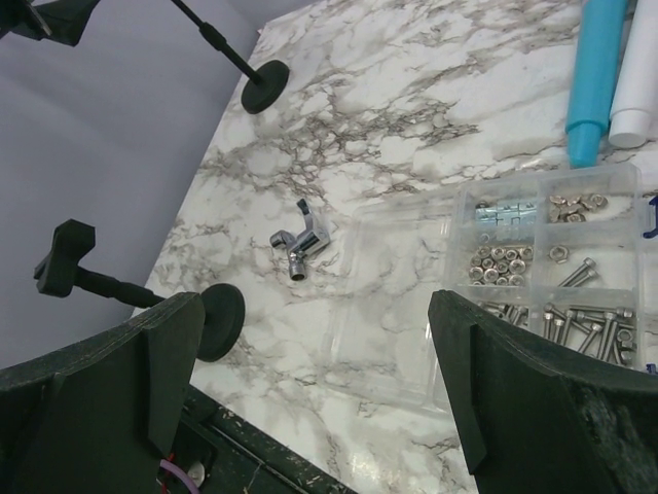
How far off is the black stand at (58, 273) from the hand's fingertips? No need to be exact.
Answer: 37 cm
